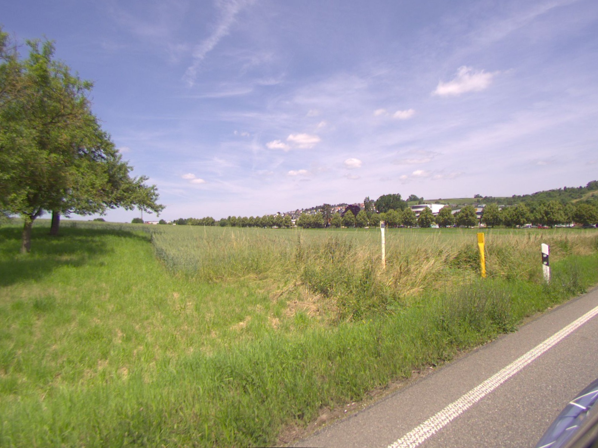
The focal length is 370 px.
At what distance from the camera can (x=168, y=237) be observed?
60.6 ft

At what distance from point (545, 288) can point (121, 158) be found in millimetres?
24206

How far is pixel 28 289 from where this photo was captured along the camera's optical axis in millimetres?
7910

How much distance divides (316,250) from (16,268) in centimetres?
836

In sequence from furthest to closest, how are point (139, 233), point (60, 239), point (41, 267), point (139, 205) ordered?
point (139, 233)
point (139, 205)
point (60, 239)
point (41, 267)

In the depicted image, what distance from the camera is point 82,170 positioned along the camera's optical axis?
12.7 m

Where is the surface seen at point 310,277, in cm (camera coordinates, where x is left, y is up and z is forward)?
(-23, -113, 814)

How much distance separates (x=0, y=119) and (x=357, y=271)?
964 centimetres

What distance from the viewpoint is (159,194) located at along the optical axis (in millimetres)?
22752

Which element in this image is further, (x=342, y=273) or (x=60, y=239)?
(x=60, y=239)

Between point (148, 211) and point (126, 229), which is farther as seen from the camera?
point (126, 229)

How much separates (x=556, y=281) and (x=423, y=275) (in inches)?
117

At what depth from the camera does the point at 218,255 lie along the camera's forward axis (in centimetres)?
951

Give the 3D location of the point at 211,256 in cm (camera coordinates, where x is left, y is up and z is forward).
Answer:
(229, -81, 960)

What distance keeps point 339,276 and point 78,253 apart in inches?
429

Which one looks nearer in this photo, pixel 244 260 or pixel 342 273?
pixel 342 273

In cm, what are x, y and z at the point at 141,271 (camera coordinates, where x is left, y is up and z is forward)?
(450, -132, 1041)

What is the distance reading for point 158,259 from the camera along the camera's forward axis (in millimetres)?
12904

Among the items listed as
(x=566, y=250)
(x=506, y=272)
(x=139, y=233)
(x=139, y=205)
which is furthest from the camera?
(x=139, y=233)

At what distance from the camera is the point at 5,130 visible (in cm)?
852

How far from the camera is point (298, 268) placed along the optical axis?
28.3 feet

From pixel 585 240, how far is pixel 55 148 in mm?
22268

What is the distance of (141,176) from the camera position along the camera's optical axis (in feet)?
74.8
